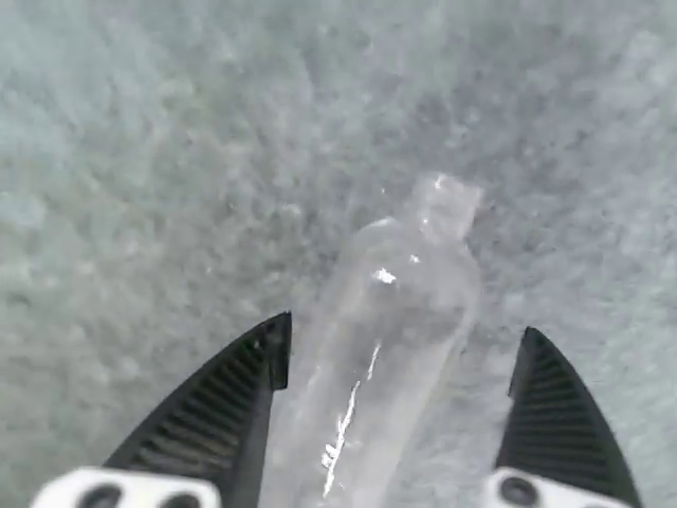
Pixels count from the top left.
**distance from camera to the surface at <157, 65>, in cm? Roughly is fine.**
Around 13cm

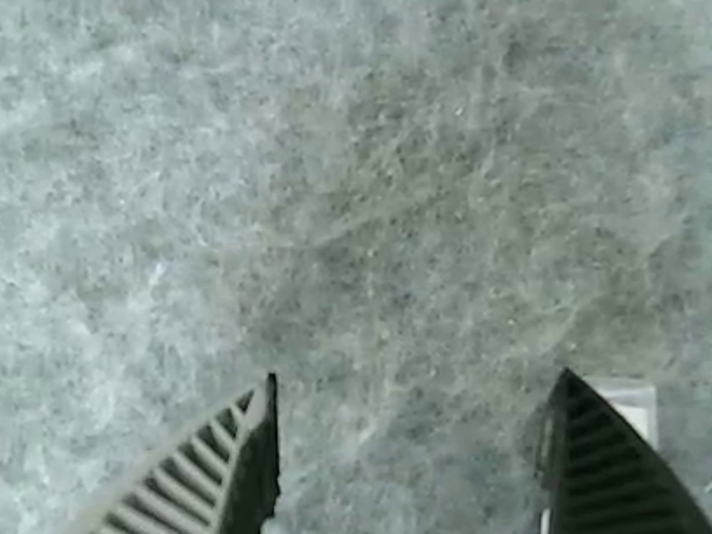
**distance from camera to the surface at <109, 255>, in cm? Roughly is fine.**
Around 14cm

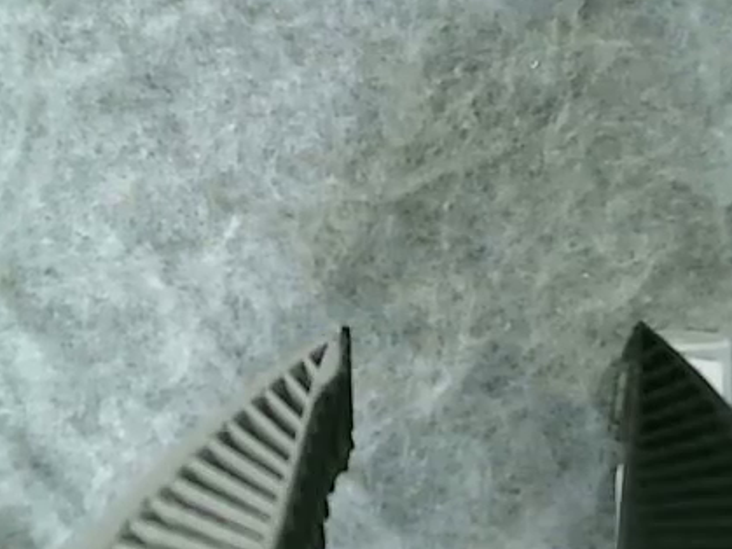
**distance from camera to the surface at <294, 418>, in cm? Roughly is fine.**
Around 11cm

